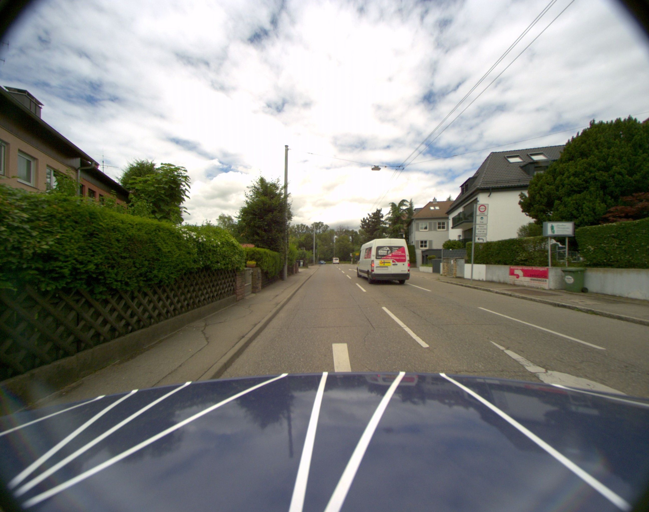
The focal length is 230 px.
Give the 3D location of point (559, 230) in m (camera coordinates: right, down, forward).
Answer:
(9.47, -1.15, 9.23)

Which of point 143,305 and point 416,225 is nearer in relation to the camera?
point 143,305

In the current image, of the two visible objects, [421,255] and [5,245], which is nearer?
[5,245]

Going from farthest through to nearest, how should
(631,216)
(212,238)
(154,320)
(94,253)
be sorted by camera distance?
(631,216), (212,238), (154,320), (94,253)

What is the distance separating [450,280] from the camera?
13.5 metres

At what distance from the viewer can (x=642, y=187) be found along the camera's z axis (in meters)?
8.82

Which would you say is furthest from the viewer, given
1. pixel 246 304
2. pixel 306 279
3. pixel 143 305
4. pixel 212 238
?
pixel 306 279

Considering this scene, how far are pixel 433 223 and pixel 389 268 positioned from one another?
29981 millimetres

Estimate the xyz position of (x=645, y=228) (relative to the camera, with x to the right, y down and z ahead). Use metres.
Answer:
(9.77, -0.91, 6.97)

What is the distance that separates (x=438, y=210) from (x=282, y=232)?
3186 centimetres

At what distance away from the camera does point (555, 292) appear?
27.4 feet

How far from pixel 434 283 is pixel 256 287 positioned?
8.89 metres

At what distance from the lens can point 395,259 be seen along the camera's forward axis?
1095 centimetres

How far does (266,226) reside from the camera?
479 inches

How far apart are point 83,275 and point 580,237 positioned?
14.2 meters

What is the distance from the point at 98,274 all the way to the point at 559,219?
45.8 feet

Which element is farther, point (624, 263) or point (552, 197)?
point (552, 197)

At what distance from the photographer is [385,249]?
36.0 feet

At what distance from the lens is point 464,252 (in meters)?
18.1

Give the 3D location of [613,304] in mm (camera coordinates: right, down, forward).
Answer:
(8054, 1272, 6378)

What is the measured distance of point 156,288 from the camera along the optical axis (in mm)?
3627

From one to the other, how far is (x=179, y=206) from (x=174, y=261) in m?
9.62

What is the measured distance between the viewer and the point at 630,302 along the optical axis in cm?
654
